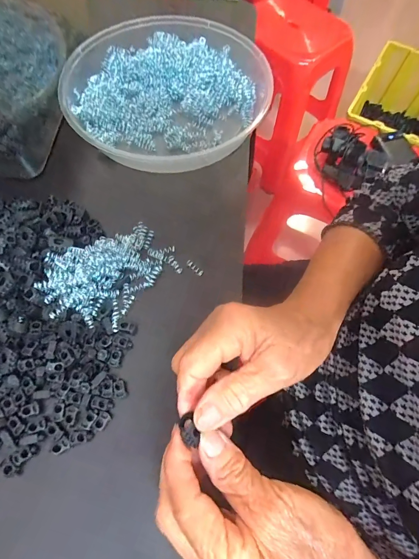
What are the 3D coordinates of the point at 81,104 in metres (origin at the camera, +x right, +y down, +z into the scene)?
(-0.146, -0.201, 0.352)

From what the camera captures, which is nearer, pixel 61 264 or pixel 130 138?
pixel 61 264

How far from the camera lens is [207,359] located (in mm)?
185

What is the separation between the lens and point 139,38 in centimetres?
39.4

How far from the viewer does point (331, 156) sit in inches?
26.75

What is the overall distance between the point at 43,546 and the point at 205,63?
0.542 meters

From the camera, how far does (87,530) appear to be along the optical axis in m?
0.302

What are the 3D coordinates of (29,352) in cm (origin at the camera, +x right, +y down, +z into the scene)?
(-14.6, 6.0, 25.0)

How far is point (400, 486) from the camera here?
8.36 inches

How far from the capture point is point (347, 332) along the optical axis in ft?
0.939

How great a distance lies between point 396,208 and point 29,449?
36.8 centimetres

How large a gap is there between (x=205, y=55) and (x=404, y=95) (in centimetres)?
135.4

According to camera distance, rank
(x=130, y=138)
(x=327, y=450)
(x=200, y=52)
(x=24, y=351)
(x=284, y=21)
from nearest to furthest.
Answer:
(x=24, y=351)
(x=327, y=450)
(x=130, y=138)
(x=200, y=52)
(x=284, y=21)

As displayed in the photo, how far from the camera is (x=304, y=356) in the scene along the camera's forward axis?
18.9 cm

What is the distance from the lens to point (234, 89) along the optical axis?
14.81 inches

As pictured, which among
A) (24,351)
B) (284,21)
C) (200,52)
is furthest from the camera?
(284,21)

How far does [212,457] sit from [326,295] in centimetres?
13.4

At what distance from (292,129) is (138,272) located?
1390mm

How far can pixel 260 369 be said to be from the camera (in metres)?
0.182

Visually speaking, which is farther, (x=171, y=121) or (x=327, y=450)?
(x=171, y=121)

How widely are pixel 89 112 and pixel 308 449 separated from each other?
0.425 meters

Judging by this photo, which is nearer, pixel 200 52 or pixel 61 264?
pixel 61 264

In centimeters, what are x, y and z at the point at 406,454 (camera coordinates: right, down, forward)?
(13.4, 12.0, 21.0)
